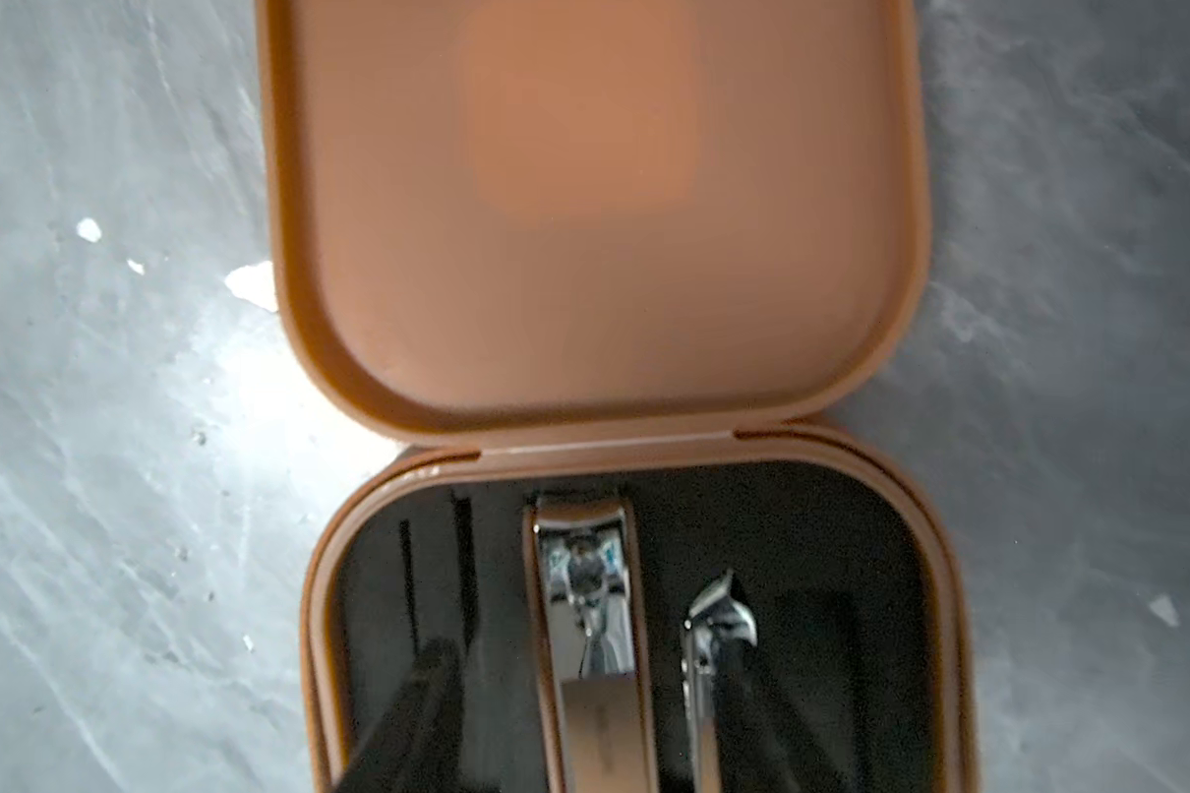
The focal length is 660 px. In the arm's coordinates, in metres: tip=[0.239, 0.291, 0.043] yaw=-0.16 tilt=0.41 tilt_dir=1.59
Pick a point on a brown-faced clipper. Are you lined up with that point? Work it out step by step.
Brown-faced clipper: pixel (592, 563)
Where the gripper would land: (565, 631)
Error right in the picture ≈ 0.004 m
Error up in the picture ≈ 0.011 m
Picture right, in the arm's axes = (cos(yaw), sin(yaw)) = (cos(-0.16), sin(-0.16)) = (0.987, -0.159)
Picture up, in the arm's axes = (-sin(yaw), cos(yaw)) = (0.159, 0.987)
Move = error right × picture right + error up × picture up = 0.004 × (0.987, -0.159) + 0.011 × (0.159, 0.987) = (0.006, 0.010) m
Target = tip + move = (0.239, 0.291) + (0.006, 0.010) = (0.245, 0.301) m
Distance to move = √(0.006² + 0.010²) = 0.012 m
Lined up (within 0.02 m)? 0.012 < 0.02, so yes
